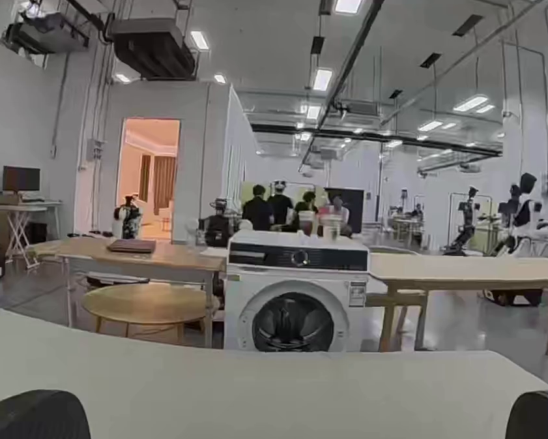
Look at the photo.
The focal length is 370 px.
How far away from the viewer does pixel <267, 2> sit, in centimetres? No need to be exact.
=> I'd estimate 683 cm.
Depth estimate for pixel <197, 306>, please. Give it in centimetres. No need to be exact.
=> It's 191 cm away.
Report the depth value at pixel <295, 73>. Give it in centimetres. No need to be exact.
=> That's 905 cm.
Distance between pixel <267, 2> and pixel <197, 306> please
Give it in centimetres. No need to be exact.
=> approx 698 cm
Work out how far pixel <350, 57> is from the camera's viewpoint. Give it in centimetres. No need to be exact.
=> About 594 cm from the camera.
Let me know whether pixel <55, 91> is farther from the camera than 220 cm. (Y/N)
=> Y
